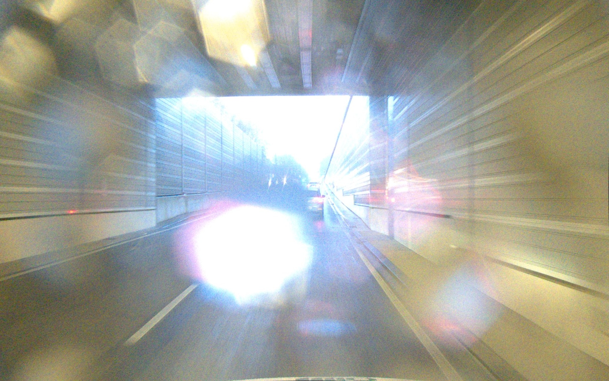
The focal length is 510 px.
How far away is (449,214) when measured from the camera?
9.58 m

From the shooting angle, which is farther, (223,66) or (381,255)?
(223,66)

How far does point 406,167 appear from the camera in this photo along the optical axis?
44.9 feet

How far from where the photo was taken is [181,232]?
16.8 metres

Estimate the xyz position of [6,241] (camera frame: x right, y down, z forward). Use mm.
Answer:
(-5840, 994, 9873)

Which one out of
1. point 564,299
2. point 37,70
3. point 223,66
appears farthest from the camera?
point 223,66

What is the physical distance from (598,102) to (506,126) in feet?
7.05

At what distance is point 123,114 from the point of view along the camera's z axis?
16.0m

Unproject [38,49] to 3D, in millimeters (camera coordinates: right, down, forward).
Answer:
(-5830, -2828, 11011)

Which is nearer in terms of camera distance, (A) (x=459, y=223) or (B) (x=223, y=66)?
(A) (x=459, y=223)

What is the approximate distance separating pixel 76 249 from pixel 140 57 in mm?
5311

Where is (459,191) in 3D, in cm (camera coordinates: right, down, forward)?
(259, 7, 887)

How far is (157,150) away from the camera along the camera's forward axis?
62.7 ft

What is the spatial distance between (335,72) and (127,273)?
385 inches

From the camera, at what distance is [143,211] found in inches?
700

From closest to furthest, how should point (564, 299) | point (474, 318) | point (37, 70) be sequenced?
point (564, 299) → point (474, 318) → point (37, 70)

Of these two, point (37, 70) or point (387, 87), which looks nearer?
point (37, 70)

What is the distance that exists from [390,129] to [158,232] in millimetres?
8235

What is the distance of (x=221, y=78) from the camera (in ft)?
55.6

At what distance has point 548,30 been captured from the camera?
216 inches

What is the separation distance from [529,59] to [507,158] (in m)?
1.26

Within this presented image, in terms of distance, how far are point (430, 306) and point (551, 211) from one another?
213 cm

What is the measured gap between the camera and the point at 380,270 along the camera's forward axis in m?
9.93
